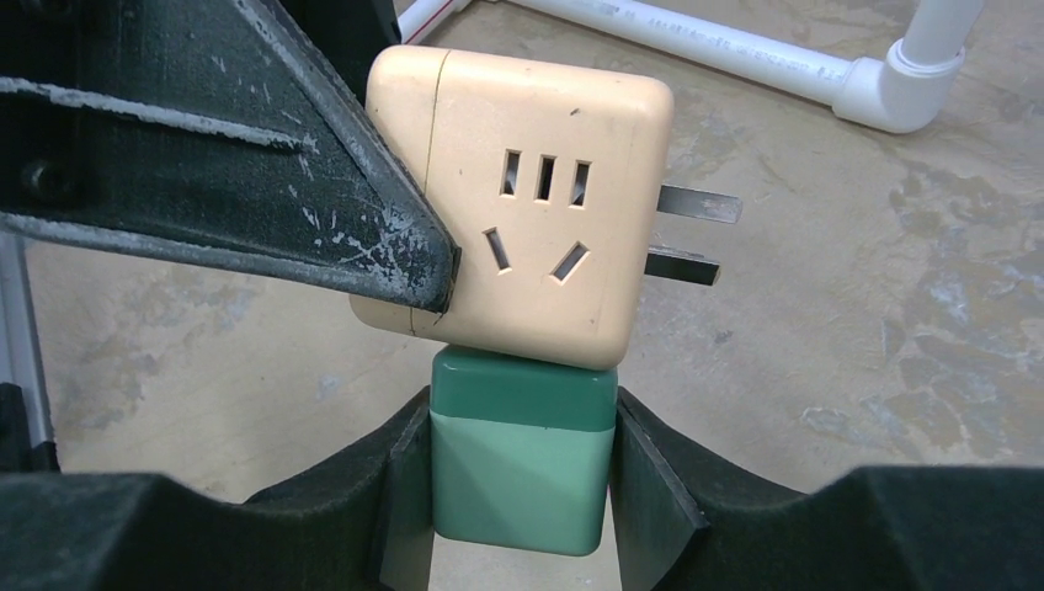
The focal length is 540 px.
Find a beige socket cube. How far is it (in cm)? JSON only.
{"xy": [527, 140], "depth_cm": 9.7}
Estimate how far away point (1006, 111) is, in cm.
29.7
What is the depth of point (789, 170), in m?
0.315
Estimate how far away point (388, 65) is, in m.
0.098
